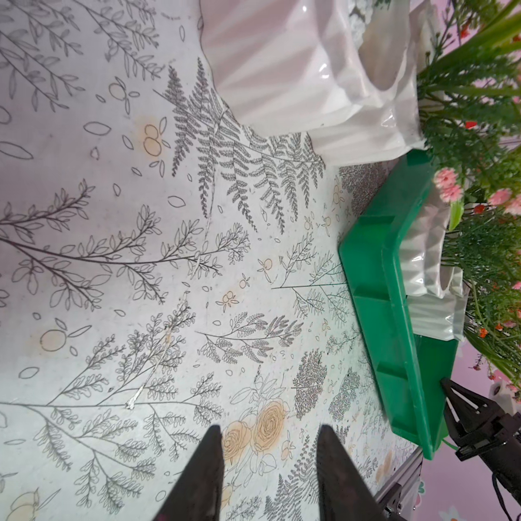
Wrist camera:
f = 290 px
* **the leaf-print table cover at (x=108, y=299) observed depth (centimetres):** 14
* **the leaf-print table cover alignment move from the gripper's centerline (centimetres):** 8 to the left, then 1 up
